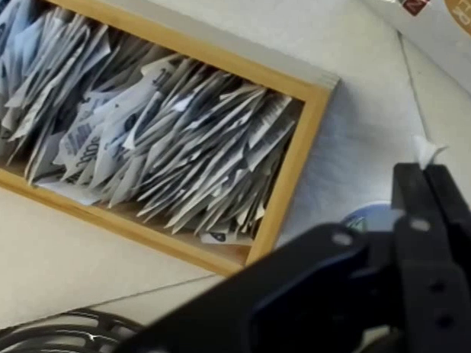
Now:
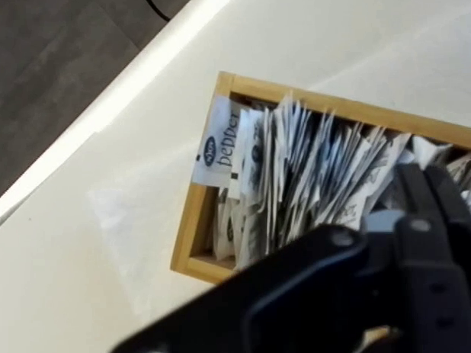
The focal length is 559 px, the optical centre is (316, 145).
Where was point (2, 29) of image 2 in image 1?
out of view
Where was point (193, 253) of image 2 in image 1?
out of view
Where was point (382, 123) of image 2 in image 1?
[81, 11]
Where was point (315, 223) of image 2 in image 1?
[7, 106]
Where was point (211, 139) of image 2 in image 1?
out of view
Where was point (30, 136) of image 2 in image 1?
out of view
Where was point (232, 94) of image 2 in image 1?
out of view
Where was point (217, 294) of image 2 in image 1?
on the gripper
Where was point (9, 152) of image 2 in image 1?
out of view
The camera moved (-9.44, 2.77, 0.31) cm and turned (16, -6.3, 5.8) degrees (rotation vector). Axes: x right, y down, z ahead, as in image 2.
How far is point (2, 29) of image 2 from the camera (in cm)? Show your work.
In image 1: out of view, so can't triangulate
Estimated depth ≈ 128.4 cm
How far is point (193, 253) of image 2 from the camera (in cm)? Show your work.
In image 1: out of view, so can't triangulate
Estimated depth ≈ 24.2 cm
